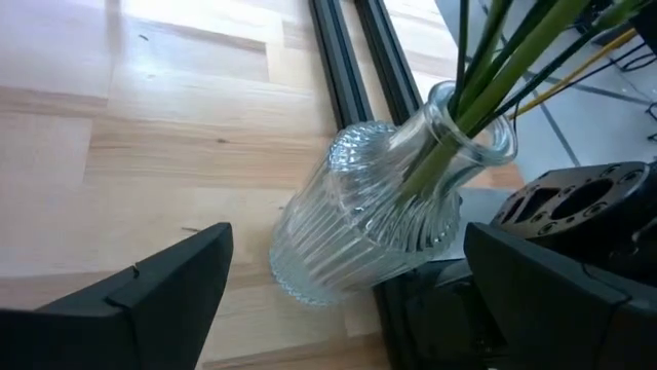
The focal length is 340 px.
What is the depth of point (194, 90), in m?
0.22
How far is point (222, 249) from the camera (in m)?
0.10
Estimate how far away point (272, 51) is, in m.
0.27
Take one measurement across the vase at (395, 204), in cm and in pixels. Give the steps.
True size ≈ 5.9 cm
Edges: (326, 154), (449, 244)
Size in pixels = √((449 - 326)² + (244 - 154)²) = 152 px
